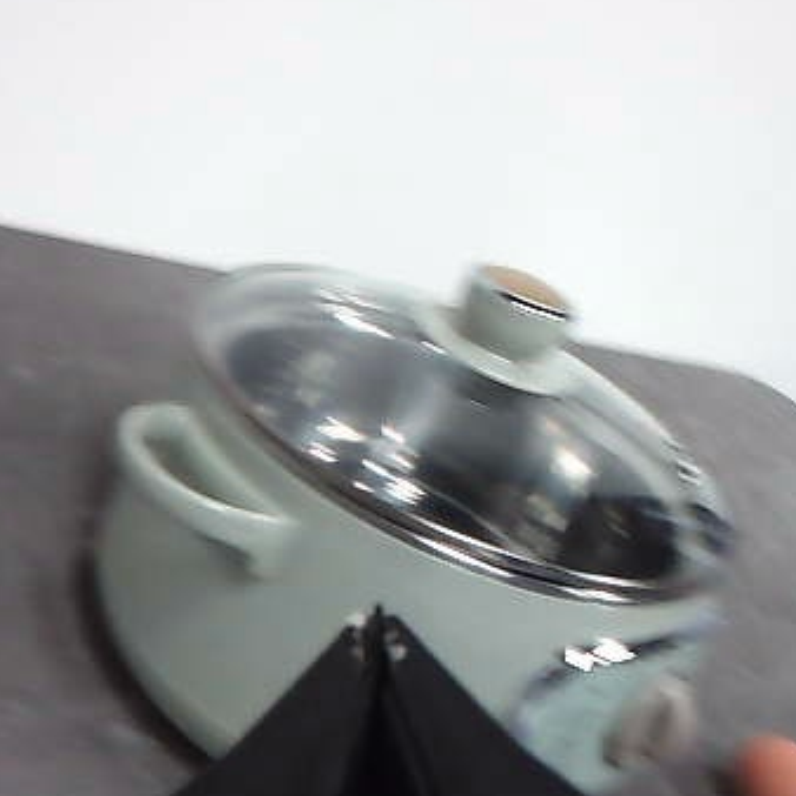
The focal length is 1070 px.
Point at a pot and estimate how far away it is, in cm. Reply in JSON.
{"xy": [290, 580], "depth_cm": 34.7}
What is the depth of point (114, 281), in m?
0.78
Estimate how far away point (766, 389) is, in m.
1.25
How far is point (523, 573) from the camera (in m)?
0.34
